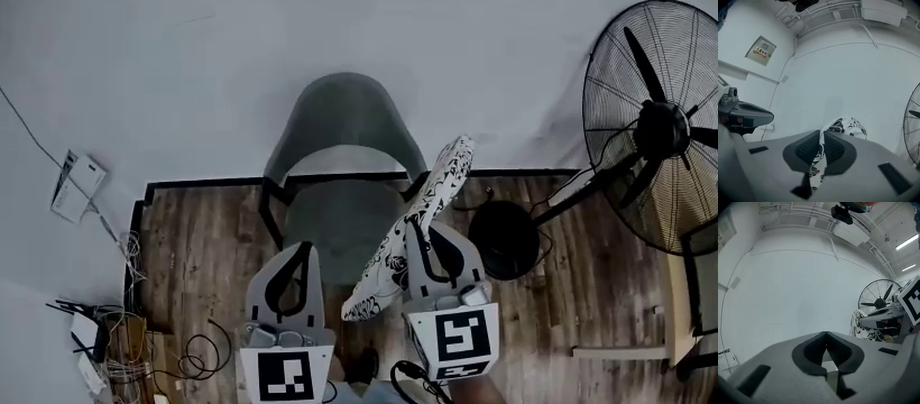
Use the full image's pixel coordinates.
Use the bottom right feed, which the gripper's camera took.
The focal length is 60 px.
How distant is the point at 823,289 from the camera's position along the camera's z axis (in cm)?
81.6

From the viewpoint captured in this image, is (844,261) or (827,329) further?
(844,261)

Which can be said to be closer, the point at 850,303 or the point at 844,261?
the point at 850,303

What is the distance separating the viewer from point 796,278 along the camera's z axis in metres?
0.74

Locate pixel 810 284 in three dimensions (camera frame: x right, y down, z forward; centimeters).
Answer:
(-12.1, -25.6, 77.7)

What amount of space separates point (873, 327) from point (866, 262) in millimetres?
2694

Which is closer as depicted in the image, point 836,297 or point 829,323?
point 829,323

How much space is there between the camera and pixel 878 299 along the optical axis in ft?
1.72

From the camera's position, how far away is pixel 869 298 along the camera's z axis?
78.3 cm

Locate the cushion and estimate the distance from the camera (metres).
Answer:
(861, 327), 0.159 metres

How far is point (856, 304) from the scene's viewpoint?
953 mm

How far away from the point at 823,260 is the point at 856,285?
831 mm

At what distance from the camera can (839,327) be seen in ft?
2.54

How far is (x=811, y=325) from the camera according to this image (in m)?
0.69

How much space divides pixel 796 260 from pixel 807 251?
328 millimetres

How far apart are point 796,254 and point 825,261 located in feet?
1.68

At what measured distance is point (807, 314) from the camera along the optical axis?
2.288 feet

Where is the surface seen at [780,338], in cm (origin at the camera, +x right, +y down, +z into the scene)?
(-44.3, 39.2, 55.8)
